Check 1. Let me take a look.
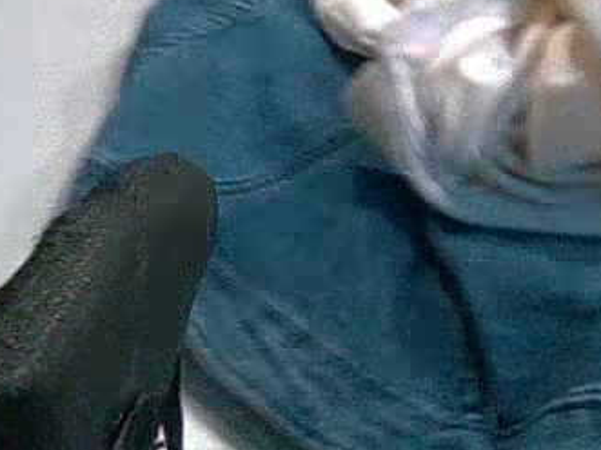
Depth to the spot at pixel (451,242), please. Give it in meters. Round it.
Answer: about 0.23 meters
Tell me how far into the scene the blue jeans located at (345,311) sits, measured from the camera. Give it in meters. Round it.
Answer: about 0.23 meters
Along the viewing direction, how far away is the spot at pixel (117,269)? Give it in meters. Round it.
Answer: about 0.07 meters
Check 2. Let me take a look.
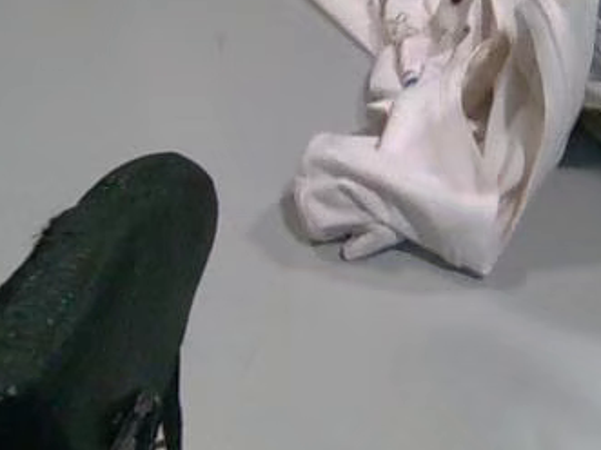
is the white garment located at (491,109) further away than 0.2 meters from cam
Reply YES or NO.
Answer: YES
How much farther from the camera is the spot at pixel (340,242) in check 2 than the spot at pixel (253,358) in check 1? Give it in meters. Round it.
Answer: 0.17 meters
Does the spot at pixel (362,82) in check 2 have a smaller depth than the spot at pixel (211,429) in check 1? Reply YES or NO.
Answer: NO
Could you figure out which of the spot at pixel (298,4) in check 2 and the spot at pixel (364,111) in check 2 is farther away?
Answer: the spot at pixel (298,4) in check 2
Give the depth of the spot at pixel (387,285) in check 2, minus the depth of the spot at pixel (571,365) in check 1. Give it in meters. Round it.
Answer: 0.17 meters
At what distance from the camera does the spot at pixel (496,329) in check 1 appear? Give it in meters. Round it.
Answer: about 0.20 meters
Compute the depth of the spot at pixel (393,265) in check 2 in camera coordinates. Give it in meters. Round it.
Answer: about 0.37 meters
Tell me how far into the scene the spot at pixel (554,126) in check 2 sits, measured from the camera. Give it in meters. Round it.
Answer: about 0.36 meters
